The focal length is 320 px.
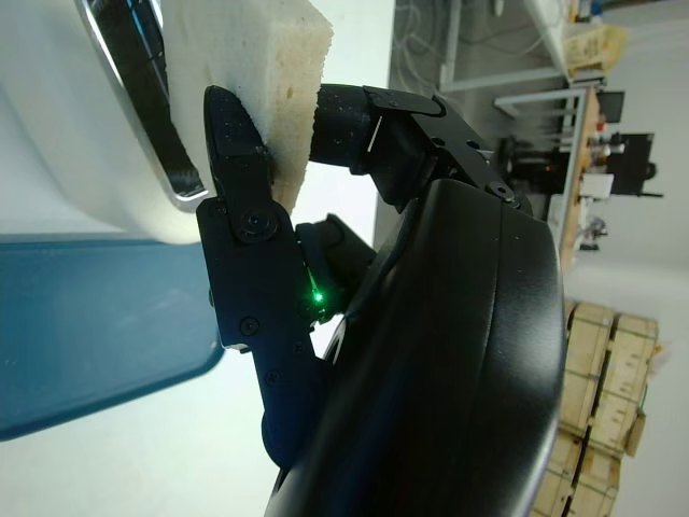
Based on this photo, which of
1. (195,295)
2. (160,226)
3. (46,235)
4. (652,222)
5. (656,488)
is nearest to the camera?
(160,226)

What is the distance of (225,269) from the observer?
0.242ft

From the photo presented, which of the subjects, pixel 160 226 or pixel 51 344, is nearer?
pixel 160 226

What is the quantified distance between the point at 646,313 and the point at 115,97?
12.805 ft

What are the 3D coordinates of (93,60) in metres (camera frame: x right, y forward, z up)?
(-0.114, 0.152, 0.092)

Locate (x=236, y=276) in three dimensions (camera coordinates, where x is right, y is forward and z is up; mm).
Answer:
(-22, 74, -5)

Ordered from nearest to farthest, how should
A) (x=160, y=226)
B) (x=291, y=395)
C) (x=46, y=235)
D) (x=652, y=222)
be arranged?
1. (x=291, y=395)
2. (x=160, y=226)
3. (x=46, y=235)
4. (x=652, y=222)

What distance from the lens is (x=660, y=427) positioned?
2.433m

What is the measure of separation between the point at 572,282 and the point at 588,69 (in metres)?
2.414

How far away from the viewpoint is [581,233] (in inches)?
132.77

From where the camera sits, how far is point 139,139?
0.563 ft

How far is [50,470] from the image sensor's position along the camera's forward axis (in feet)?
0.979

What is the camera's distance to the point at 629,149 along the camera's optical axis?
3.288 m

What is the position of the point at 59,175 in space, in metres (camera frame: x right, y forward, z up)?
(-0.223, 0.261, 0.063)

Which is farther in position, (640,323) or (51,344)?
(640,323)

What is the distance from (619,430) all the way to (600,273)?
4.657ft

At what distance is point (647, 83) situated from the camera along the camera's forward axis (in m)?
3.227

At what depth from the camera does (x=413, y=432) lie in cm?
5.1

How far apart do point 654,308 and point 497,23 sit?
2.741 meters

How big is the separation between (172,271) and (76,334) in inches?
3.96

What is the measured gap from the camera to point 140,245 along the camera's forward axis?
326 mm

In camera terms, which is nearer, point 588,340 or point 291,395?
point 291,395

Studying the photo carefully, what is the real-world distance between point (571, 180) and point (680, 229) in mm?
1114
